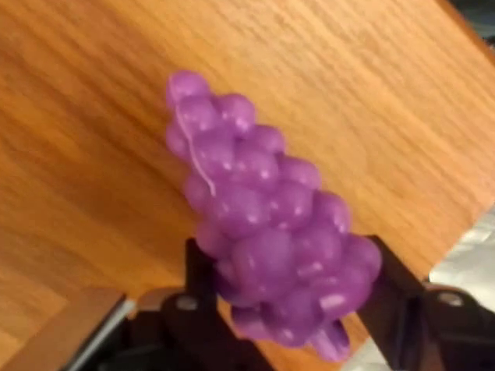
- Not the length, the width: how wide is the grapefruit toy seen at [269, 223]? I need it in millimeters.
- Best guess: 36 millimeters.
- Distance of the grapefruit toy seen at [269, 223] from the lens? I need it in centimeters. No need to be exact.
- About 14 centimeters from the camera.
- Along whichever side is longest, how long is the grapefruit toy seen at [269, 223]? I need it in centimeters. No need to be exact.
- That's around 8 centimeters.
